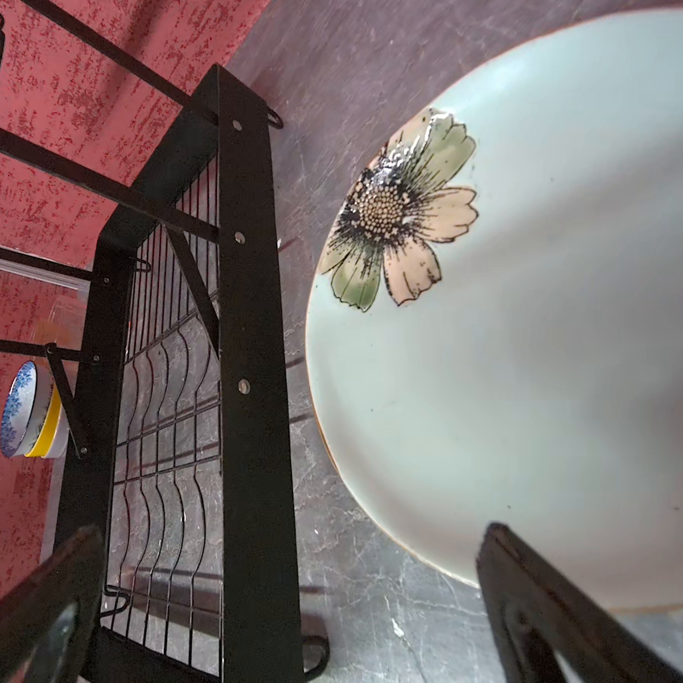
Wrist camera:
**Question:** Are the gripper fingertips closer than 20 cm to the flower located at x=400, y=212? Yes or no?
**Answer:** Yes

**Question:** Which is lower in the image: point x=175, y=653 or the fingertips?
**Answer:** Point x=175, y=653

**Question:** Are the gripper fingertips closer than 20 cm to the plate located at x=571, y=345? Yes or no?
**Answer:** Yes

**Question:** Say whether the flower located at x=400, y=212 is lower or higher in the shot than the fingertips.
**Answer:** Higher

